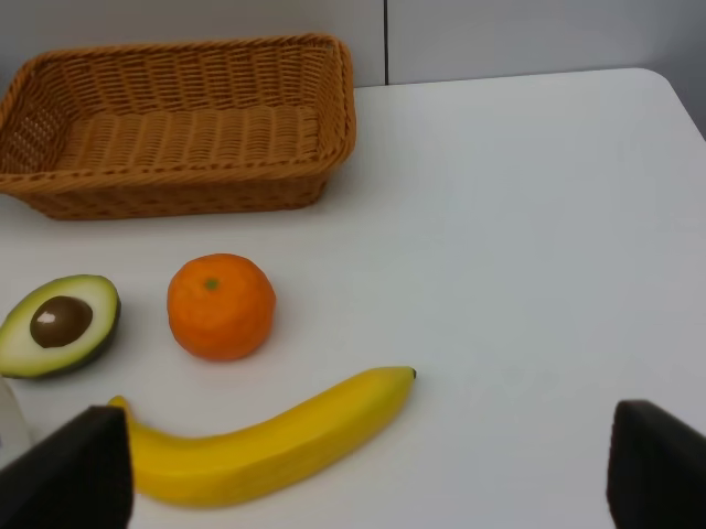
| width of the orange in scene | 69 millimetres |
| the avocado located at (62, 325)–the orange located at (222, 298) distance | 103 millimetres |
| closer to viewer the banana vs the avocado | the banana |
